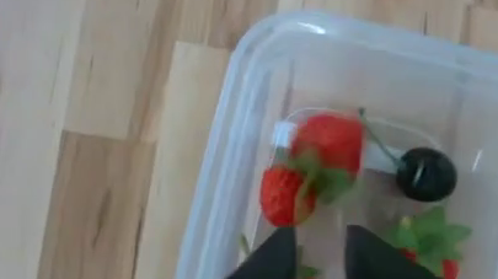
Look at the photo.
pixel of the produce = 324,154
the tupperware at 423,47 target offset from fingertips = 36 mm right, 51 mm up and 49 mm forward
